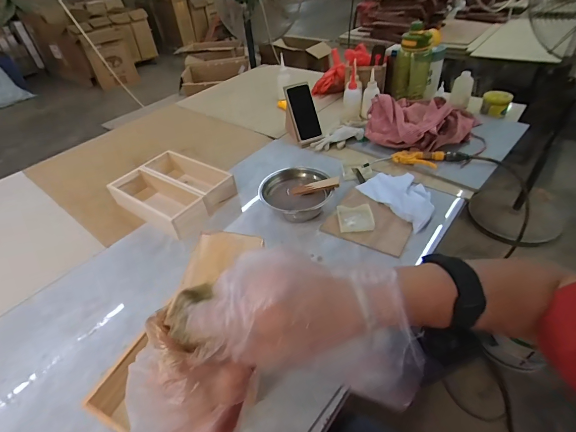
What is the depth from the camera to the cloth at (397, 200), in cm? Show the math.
Edges: (368, 179), (426, 224)
Real span parallel to the image plane ≈ 17.5 cm
Span in pixels = √((426 - 368)² + (224 - 179)²) = 73 px
Focal length ≈ 320 px
Distance from the camera = focal length × real span / span in pixels = 320 × 17.5 / 73 = 76.7 cm
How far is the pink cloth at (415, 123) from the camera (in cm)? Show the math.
Edges: (369, 117), (477, 125)
Real span parallel to the image plane ≈ 31.8 cm
Span in pixels = √((477 - 369)² + (125 - 117)²) = 108 px
Distance from the camera = focal length × real span / span in pixels = 320 × 31.8 / 108 = 94.2 cm
